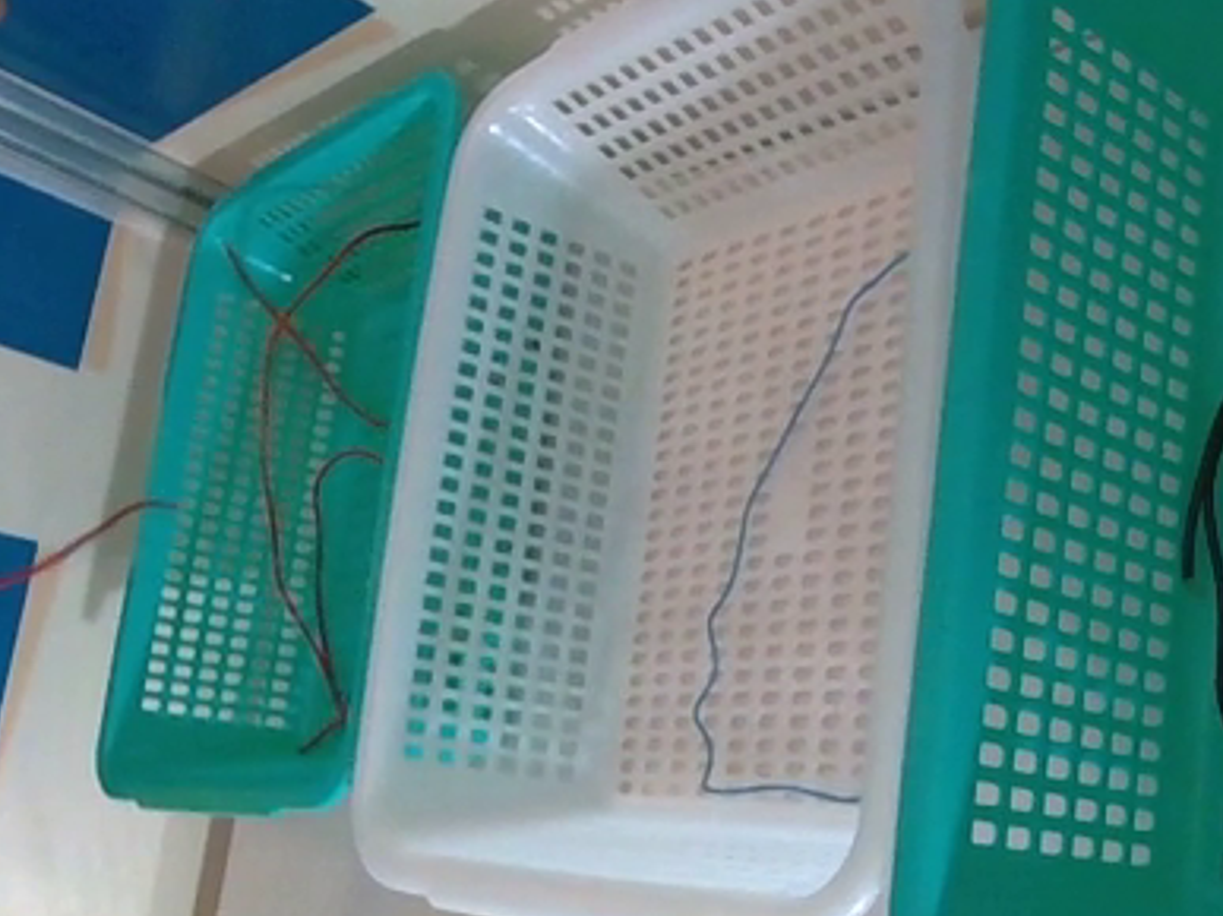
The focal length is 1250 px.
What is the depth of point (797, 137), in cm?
51.6
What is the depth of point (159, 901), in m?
0.797
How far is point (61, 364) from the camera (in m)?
0.751
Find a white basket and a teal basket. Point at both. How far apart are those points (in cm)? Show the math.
White basket: pixel (677, 194), depth ≈ 56.8 cm
Teal basket: pixel (219, 705), depth ≈ 70.7 cm
Offset across the image ≈ 36.5 cm
Depth offset = 70.7 − 56.8 = 13.9 cm
Straight-line distance = √(offset across the image² + depth offset²) = √(36.5² + 13.9²) = 39.1 cm
